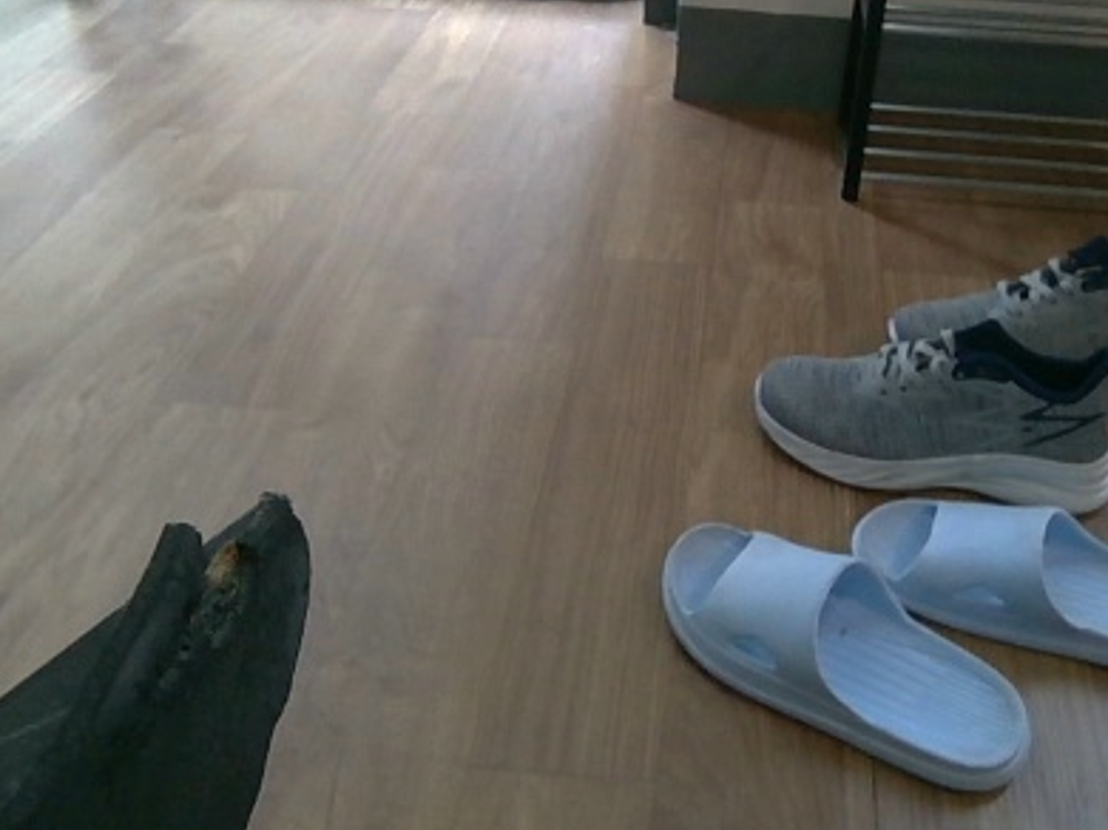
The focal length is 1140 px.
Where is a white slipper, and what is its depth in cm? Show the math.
Position in the image: (791, 623)
Opposite edges: (667, 563), (1029, 735)
Span in the image = √((1029 - 667)² + (735 - 563)²) = 401 px
Actual span ≈ 22.7 cm
Distance = focal length × actual span / span in the image = 1140 × 22.7 / 401 = 64.5 cm
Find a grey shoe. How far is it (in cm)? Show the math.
Position in the image: (961, 410)
Opposite edges: (932, 487), (951, 334)
Span in the image = √((951 - 932)² + (487 - 334)²) = 154 px
Actual span ≈ 10.7 cm
Distance = focal length × actual span / span in the image = 1140 × 10.7 / 154 = 79.2 cm
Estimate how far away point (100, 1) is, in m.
1.638
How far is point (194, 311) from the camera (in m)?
0.967
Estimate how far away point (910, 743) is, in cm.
61.2
